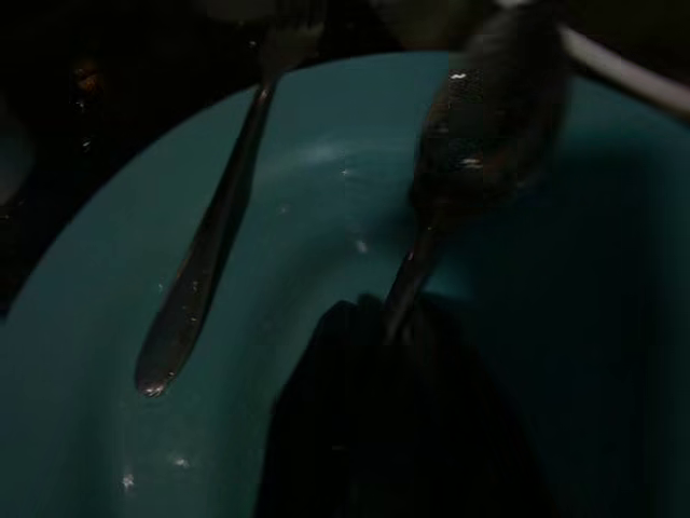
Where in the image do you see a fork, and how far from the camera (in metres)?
(210, 248), 0.123 metres

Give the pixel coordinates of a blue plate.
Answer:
[604, 325]

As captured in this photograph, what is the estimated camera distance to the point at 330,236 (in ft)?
0.424

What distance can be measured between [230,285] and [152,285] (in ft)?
0.068

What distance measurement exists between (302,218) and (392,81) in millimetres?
48

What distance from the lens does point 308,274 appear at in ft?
0.415

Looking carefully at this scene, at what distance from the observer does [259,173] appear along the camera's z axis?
0.129 m

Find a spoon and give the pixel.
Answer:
[485, 130]

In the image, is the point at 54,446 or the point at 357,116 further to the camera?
the point at 357,116

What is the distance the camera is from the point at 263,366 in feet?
0.384

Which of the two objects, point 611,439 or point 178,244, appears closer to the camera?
point 611,439

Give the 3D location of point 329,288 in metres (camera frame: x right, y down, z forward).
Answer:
(-0.004, 0.009, 0.125)

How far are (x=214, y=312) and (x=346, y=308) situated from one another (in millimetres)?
41

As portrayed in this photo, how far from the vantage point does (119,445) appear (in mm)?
107

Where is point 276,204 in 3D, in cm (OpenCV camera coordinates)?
(-2.0, -1.5, 12.9)

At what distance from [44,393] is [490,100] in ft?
0.423

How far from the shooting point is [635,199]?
0.347ft

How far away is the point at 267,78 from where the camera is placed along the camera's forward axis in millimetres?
130

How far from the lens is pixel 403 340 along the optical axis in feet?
0.293
